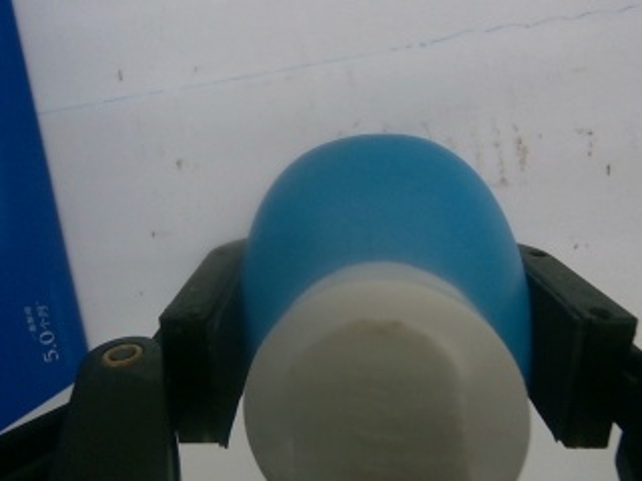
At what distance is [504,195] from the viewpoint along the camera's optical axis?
241mm

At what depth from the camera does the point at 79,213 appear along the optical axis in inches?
10.06

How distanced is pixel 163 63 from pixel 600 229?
0.261m

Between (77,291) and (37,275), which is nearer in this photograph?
(37,275)

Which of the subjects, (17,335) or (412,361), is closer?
(412,361)

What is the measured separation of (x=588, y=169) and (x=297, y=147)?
16.2 cm

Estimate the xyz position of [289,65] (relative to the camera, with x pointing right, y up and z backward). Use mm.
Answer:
(-16, 94, -233)

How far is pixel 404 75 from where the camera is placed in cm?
22.9

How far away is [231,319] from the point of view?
0.082m

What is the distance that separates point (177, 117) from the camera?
243 mm

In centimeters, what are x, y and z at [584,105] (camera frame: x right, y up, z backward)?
(14.3, 7.4, -23.1)

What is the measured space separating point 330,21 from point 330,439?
221 millimetres

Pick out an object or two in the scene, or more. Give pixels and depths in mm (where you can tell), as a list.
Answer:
- smooth plastic bottle [386,301]
- white paper sheet [548,111]: 232 mm

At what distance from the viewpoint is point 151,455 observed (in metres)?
0.052

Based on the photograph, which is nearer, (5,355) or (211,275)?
(211,275)

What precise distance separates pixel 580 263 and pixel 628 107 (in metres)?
0.089

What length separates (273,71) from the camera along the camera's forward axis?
235mm

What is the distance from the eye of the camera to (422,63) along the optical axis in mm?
228
